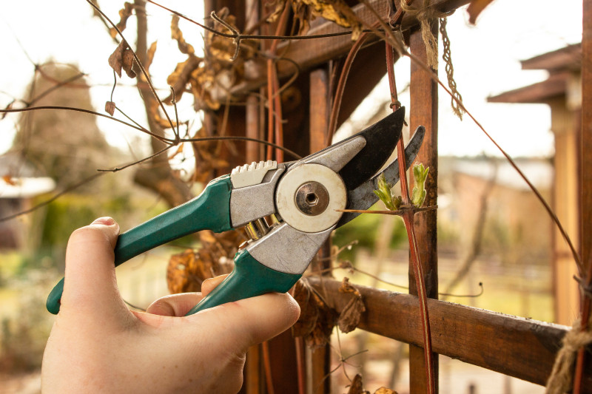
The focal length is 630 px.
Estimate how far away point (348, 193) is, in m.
0.318
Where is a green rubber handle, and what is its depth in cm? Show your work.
Pixel: (170, 227)
Endpoints: (47, 298), (231, 188)
Size in the image = √((231 − 47)² + (298 − 188)²) = 214 px
Actual size ≈ 10.5 cm
Depth = focal length × actual size / size in the image = 630 × 10.5 / 214 = 30.9 cm
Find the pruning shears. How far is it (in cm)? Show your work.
Pixel: (280, 202)
Endpoints: (52, 312), (422, 137)
Size in the image = √((422 − 52)² + (312 − 137)²) = 409 px
Actual size ≈ 20.4 cm
Depth = focal length × actual size / size in the image = 630 × 20.4 / 409 = 31.4 cm
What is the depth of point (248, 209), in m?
0.317
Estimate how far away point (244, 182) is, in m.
0.317
